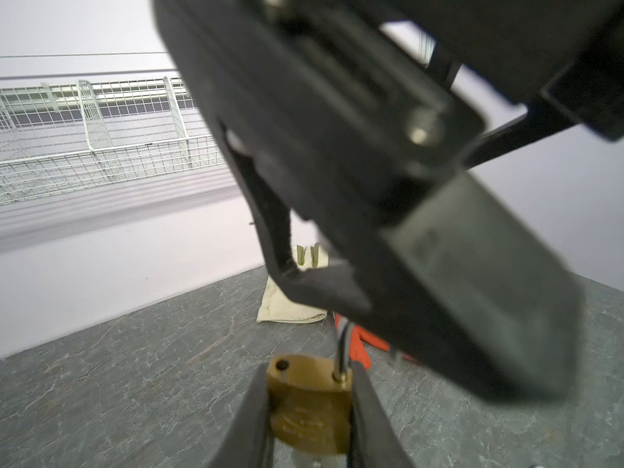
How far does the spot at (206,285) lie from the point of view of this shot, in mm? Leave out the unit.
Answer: 595
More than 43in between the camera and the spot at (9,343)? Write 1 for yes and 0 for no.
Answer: 0
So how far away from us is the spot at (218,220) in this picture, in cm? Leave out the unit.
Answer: 60.4
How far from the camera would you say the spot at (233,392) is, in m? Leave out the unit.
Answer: 0.365
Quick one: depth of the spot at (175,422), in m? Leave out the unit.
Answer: 0.336
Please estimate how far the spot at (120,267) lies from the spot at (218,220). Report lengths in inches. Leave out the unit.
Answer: 8.4
